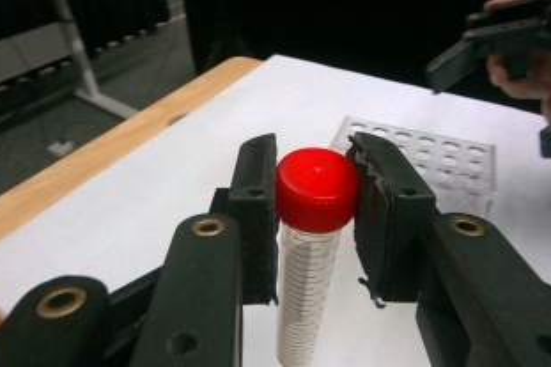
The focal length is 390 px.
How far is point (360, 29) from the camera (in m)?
1.22
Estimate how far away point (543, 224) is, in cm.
39.3
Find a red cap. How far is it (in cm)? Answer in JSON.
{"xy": [316, 179], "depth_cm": 9.2}
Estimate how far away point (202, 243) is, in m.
0.07
